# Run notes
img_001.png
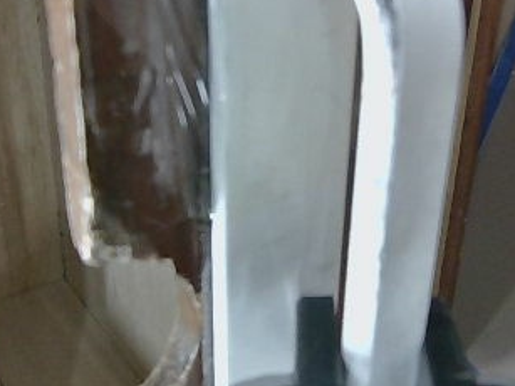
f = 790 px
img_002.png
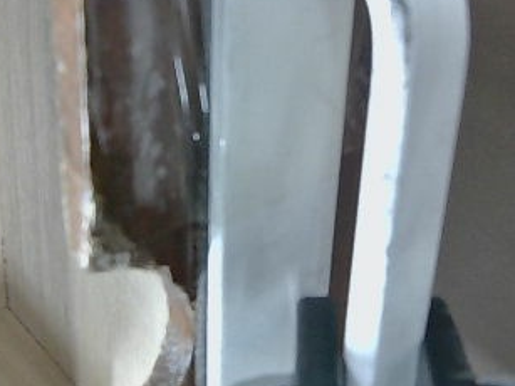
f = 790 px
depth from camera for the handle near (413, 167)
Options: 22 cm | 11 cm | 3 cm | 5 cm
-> 11 cm
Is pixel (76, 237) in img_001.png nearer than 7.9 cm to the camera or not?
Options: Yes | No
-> No
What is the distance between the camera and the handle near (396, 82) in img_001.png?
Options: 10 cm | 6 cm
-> 10 cm
